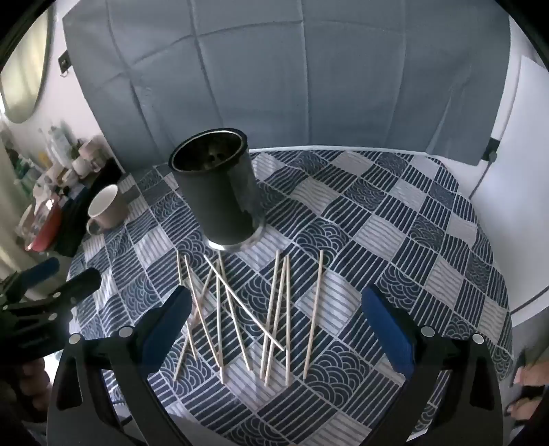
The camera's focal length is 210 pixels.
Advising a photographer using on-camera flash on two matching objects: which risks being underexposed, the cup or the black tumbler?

The cup

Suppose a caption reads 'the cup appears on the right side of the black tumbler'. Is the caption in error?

Yes

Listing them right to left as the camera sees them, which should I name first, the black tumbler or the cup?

The black tumbler

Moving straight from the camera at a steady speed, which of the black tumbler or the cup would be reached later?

The cup

